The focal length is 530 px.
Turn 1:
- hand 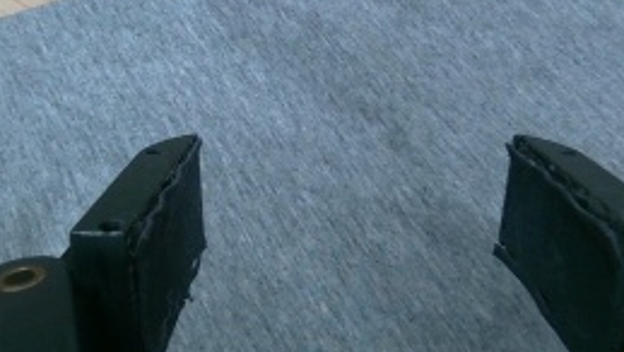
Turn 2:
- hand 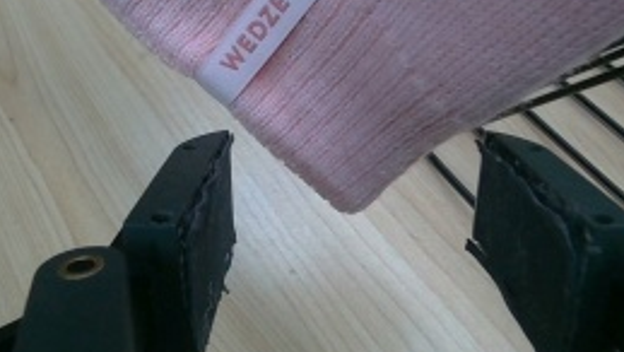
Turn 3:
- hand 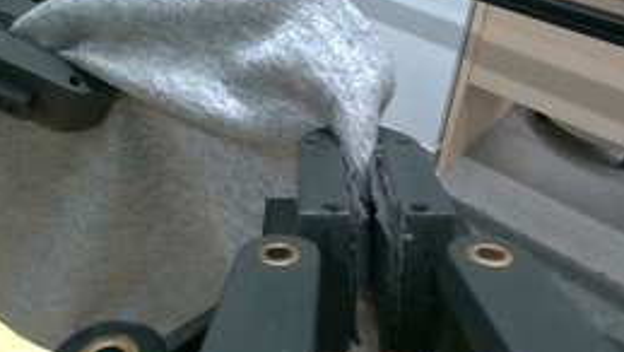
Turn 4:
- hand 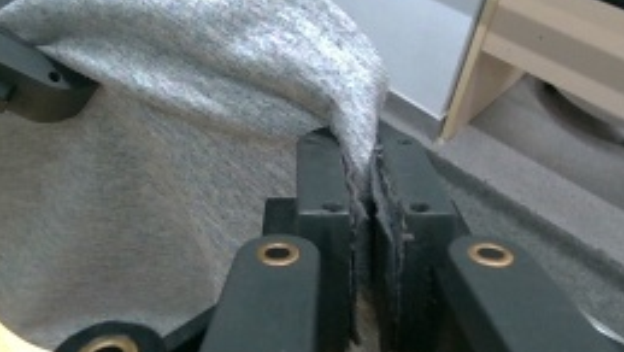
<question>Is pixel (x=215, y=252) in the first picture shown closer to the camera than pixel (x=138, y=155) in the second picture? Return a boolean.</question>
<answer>True</answer>
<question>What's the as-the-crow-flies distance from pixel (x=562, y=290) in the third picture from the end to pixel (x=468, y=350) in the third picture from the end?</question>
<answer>Approximately 6.6 inches</answer>
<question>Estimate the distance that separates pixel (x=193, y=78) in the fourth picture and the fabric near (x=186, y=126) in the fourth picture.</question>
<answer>Approximately 0.7 inches</answer>
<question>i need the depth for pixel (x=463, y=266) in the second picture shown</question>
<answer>Approximately 9.6 inches</answer>
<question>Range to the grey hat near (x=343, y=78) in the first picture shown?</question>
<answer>Approximately 5.6 inches</answer>
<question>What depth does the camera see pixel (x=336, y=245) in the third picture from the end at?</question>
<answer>Approximately 9.9 inches</answer>
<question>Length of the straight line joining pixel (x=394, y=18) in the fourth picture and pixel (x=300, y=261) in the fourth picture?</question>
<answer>Approximately 59.0 inches</answer>
